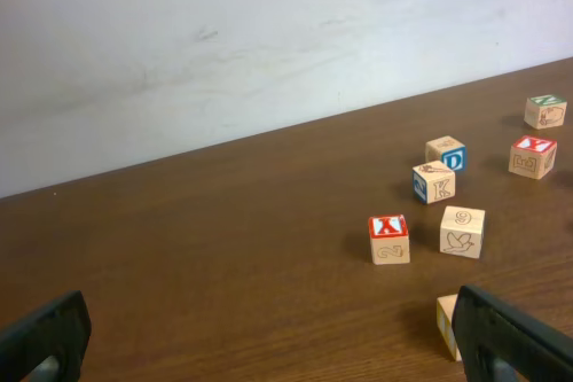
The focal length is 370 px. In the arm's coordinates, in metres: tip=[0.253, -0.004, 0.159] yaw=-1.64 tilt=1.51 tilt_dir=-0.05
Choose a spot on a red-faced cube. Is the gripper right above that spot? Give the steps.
Red-faced cube: pixel (389, 236)
Where the gripper would land: below the picture
Error right in the picture ≈ 0.068 m
Error up in the picture ≈ 0.180 m
Picture right, in the arm's axes = (cos(yaw), sin(yaw)) = (cos(-1.64), sin(-1.64)) = (-0.069, -0.998)
Picture up, in the arm's axes = (-sin(yaw), cos(yaw)) = (0.998, -0.069)
Move = error right × picture right + error up × picture up = 0.068 × (-0.069, -0.998) + 0.180 × (0.998, -0.069) = (0.175, -0.080) m
New position = tip + move = (0.253, -0.004) + (0.175, -0.080) = (0.428, -0.084) m
Distance to move = √(0.175² + (-0.080)²) = 0.192 m
Lined up (within 0.02 m)? 0.192 ≥ 0.02, so no
